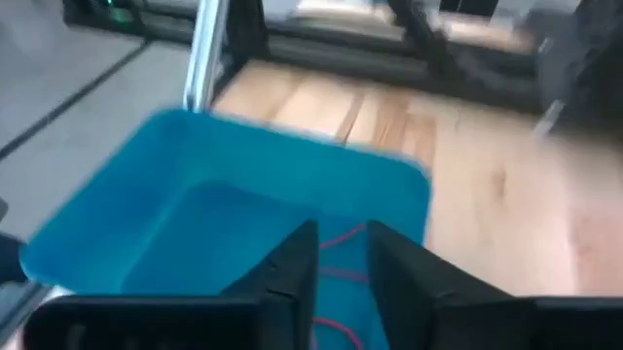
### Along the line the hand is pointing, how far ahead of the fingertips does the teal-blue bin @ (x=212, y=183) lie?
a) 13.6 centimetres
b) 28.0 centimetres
a

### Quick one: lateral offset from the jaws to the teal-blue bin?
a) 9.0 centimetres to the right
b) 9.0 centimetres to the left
b

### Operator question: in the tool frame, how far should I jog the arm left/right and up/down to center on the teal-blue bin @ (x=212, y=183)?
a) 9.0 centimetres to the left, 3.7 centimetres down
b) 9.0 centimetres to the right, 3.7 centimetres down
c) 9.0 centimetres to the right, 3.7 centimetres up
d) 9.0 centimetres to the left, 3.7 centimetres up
a

